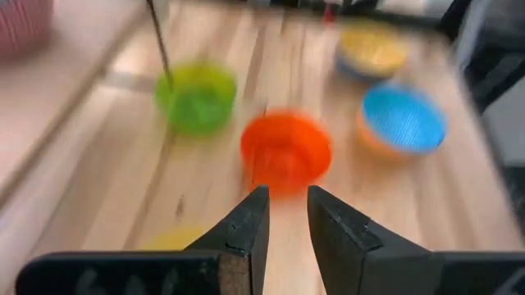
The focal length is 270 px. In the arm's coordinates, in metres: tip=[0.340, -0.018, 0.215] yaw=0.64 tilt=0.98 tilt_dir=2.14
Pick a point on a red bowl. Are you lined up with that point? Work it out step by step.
Red bowl: at (26, 15)
Where the gripper would land, going straight down: (254, 286)
Error right in the picture ≈ -0.202 m
Error up in the picture ≈ 0.165 m
Picture right, in the arm's axes = (cos(yaw), sin(yaw)) = (cos(0.64), sin(0.64)) = (0.802, 0.597)
Picture up, in the arm's axes = (-sin(yaw), cos(yaw)) = (-0.597, 0.802)
Move = error right * picture right + error up * picture up = -0.202 * (0.802, 0.597) + 0.165 * (-0.597, 0.802) = (-0.261, 0.012) m
Goal = tip + move = (0.340, -0.018) + (-0.261, 0.012) = (0.079, -0.006) m
Distance to move = sqrt((-0.261)^2 + 0.012^2) = 0.261 m
Lined up (within 0.02 m)? 0.261 >= 0.02, so no
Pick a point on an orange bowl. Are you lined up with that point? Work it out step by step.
Orange bowl: at (285, 143)
Where the gripper would land, going straight down: (254, 286)
Error right in the picture ≈ 0.040 m
Error up in the picture ≈ 0.190 m
Picture right, in the arm's axes = (cos(yaw), sin(yaw)) = (cos(0.64), sin(0.64)) = (0.802, 0.597)
Picture up, in the arm's axes = (-sin(yaw), cos(yaw)) = (-0.597, 0.802)
Move = error right * picture right + error up * picture up = 0.040 * (0.802, 0.597) + 0.190 * (-0.597, 0.802) = (-0.081, 0.176) m
Goal = tip + move = (0.340, -0.018) + (-0.081, 0.176) = (0.259, 0.158) m
Distance to move = sqrt((-0.081)^2 + 0.176^2) = 0.194 m
Lined up (within 0.02 m)? 0.194 >= 0.02, so no
